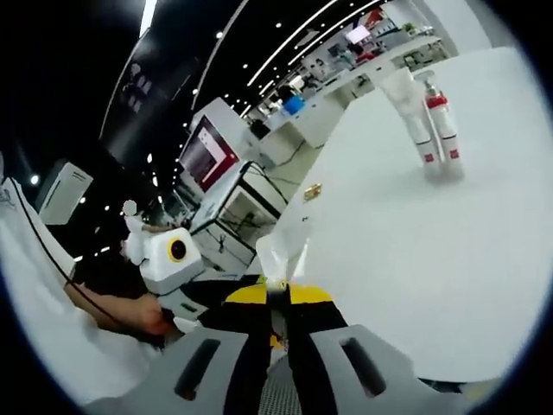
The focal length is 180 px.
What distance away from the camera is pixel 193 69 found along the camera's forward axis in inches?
16.57

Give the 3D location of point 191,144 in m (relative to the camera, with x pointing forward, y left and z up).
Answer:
(0.675, 0.362, 0.249)

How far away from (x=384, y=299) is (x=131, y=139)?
942 mm

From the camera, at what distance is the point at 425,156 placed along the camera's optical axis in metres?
0.209

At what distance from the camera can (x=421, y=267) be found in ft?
0.569

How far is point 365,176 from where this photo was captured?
0.399 m

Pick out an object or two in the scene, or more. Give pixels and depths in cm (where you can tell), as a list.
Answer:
- tube [281, 250]
- small brown packet [312, 192]: 53.3 cm

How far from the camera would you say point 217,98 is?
417.2 cm

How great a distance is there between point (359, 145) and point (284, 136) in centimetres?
338.5

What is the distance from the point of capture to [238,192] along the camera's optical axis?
2042 millimetres

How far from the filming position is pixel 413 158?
0.306 m

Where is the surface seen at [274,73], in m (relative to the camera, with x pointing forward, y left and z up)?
(4.742, 0.119, 4.147)

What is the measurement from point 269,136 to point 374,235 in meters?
3.563

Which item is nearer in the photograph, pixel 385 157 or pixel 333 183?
pixel 385 157

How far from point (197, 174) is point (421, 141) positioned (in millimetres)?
818

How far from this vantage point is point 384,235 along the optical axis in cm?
25.8

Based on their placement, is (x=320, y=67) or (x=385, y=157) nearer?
(x=385, y=157)

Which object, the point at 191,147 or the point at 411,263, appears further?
the point at 191,147
